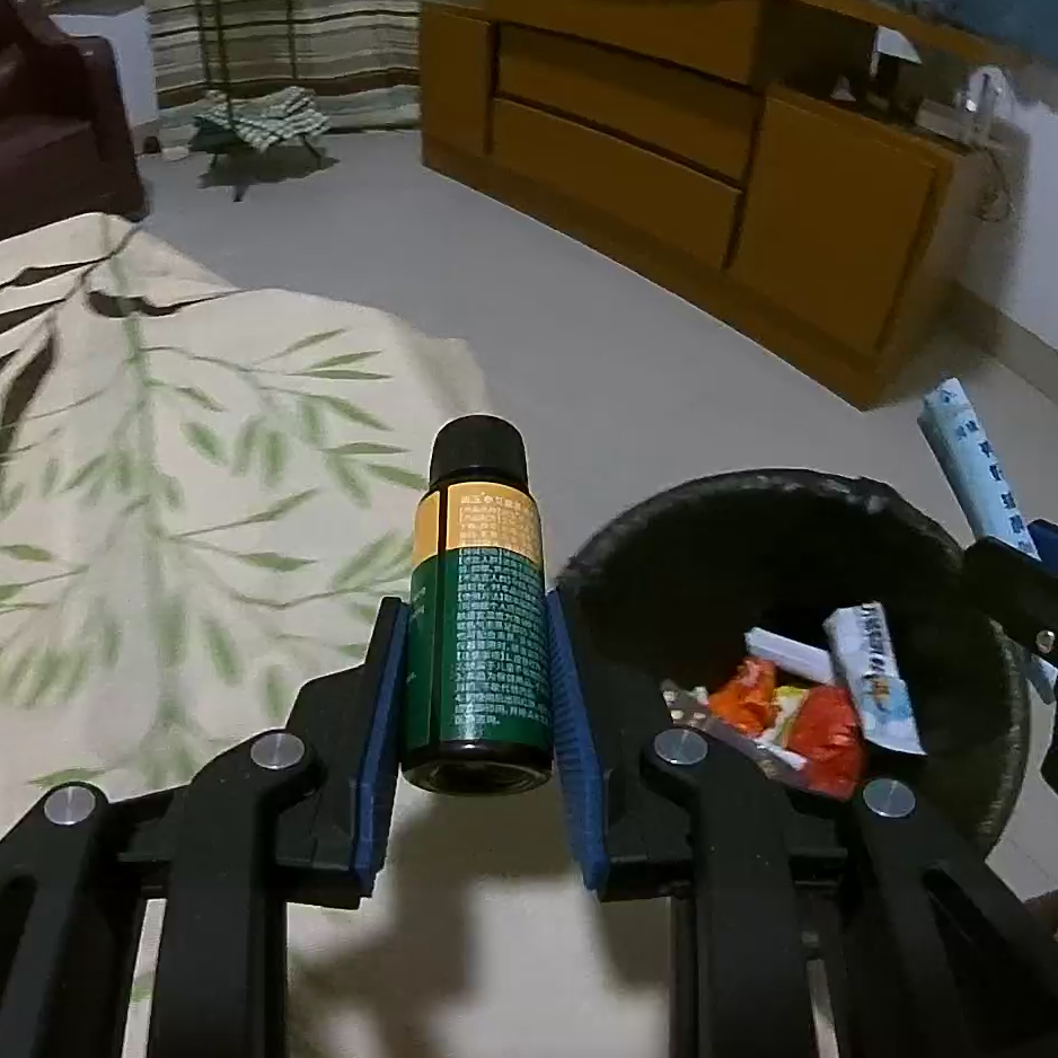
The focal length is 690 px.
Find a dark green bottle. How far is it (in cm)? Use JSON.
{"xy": [475, 688], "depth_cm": 9.8}
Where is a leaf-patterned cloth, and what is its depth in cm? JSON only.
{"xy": [55, 510], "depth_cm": 19.3}
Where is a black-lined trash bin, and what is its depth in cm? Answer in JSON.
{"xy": [706, 562], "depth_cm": 36.0}
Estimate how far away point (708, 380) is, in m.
1.196
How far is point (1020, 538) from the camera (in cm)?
13.4
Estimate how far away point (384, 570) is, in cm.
17.6
